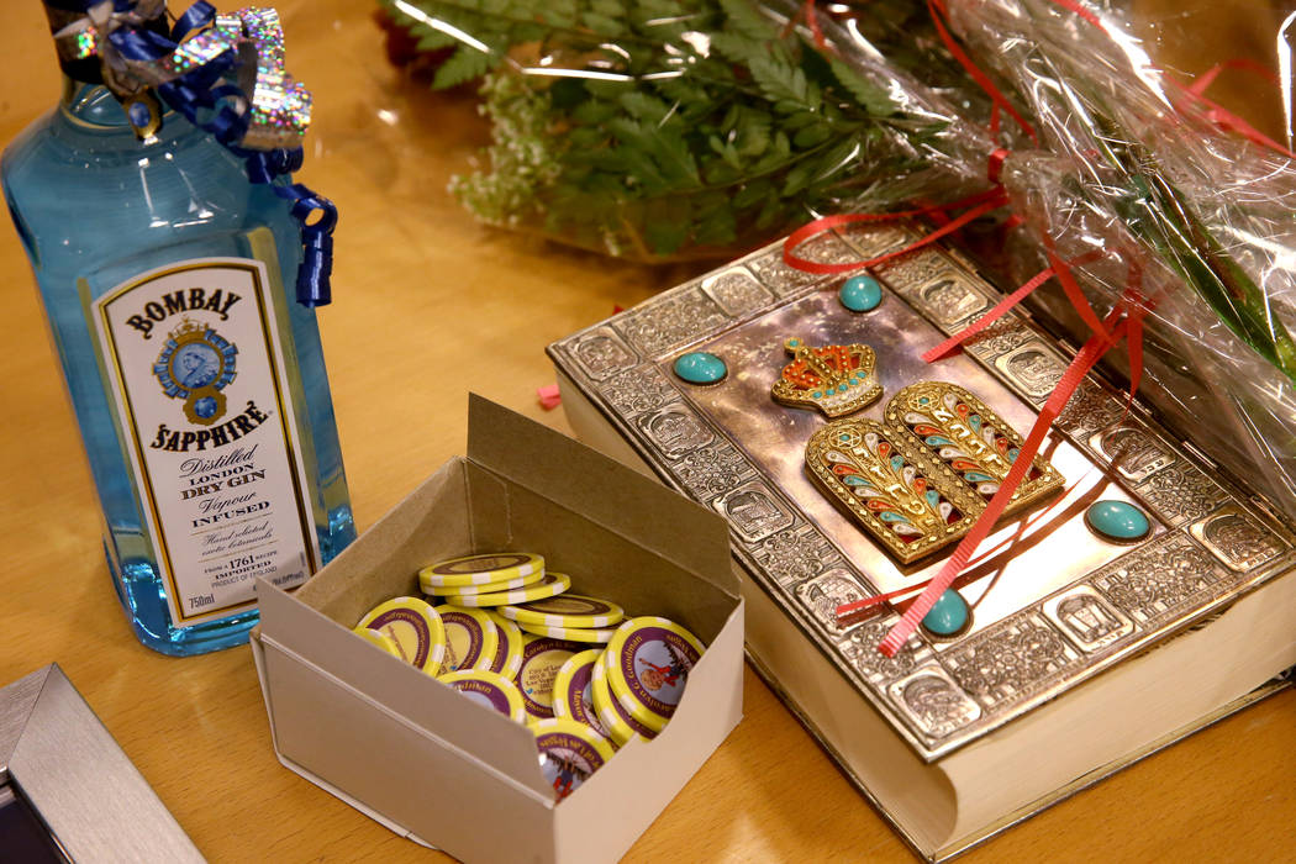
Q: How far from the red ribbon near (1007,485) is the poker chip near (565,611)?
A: Approximately 137 millimeters.
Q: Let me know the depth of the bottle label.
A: Approximately 568 millimeters.
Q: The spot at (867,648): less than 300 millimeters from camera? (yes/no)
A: No.
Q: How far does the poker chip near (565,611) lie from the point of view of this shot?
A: Approximately 589 millimeters.
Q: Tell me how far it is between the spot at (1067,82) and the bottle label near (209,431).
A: Approximately 297 millimeters.
